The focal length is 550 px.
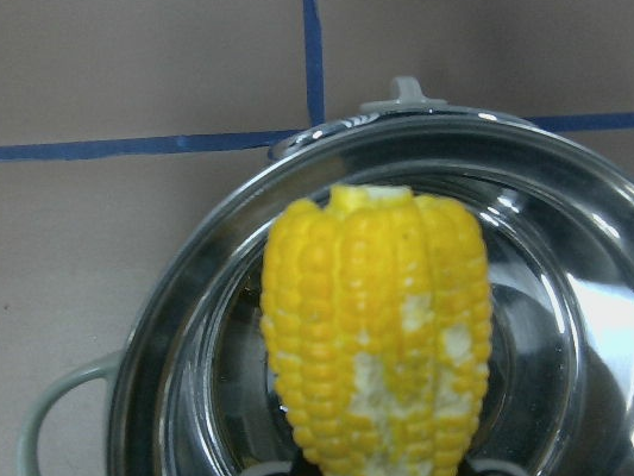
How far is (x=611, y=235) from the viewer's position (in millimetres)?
204

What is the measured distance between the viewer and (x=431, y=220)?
12.4cm

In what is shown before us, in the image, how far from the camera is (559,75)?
0.322 metres

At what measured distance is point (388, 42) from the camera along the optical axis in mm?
314

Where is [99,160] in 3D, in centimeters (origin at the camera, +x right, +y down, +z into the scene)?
(-12.1, -4.3, 30.9)

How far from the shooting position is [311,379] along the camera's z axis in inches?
4.86

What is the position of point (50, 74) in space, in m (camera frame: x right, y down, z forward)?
(-0.146, -0.090, 0.305)

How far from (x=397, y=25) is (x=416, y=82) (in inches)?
1.39

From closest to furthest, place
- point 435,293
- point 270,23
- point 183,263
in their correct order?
1. point 435,293
2. point 183,263
3. point 270,23

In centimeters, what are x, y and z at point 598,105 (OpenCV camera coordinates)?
(16.9, -7.9, 32.4)

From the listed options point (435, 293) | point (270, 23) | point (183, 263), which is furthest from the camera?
point (270, 23)

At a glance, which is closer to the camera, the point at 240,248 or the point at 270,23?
the point at 240,248

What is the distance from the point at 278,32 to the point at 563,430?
25.0 cm

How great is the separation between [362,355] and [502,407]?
0.580ft

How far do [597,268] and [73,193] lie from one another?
0.267 m

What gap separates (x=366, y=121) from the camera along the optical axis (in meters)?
0.188

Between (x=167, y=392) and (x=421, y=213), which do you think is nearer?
(x=421, y=213)

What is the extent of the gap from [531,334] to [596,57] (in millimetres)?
181

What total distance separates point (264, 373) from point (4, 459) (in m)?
0.187

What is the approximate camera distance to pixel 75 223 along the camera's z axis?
31.1cm

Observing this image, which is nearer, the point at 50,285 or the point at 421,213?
the point at 421,213

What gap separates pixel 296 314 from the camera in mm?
124

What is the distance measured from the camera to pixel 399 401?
0.400ft
